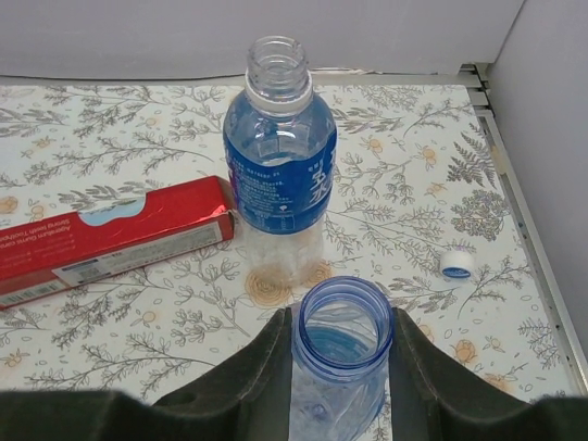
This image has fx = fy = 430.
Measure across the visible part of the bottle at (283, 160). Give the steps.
Actual size ~ 5.7 cm
Edge pixels: (229, 169), (334, 152)
Size in the image = sqrt((334 - 229)**2 + (169 - 152)**2) = 106 px
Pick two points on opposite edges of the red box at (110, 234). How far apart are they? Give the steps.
Actual size ~ 5.3 cm
Edge pixels: (103, 209), (122, 272)
Size in the image = sqrt((122 - 103)**2 + (272 - 209)**2) = 66 px
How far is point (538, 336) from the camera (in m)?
0.375
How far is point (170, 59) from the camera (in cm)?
45.1
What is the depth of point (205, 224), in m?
0.330
